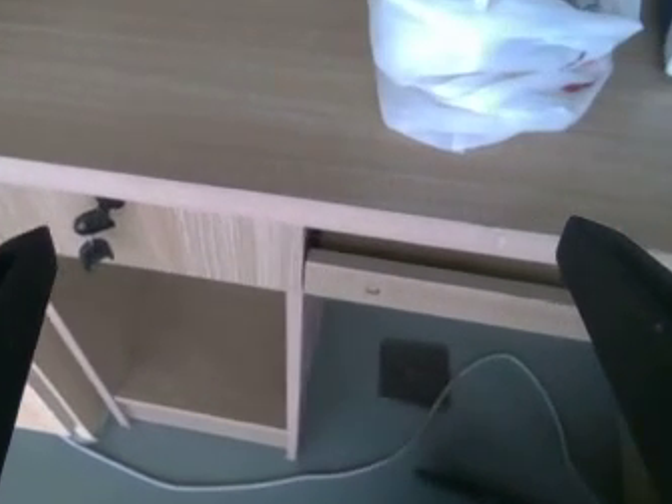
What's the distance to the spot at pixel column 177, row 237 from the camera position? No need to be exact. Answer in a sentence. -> Measured from the camera, the spot at pixel column 177, row 237 is 49 centimeters away.
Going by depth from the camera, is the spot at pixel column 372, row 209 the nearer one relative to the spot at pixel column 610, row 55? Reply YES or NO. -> YES.
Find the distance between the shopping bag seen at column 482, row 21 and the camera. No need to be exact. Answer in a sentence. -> The scene depth at the shopping bag seen at column 482, row 21 is 38 centimeters.
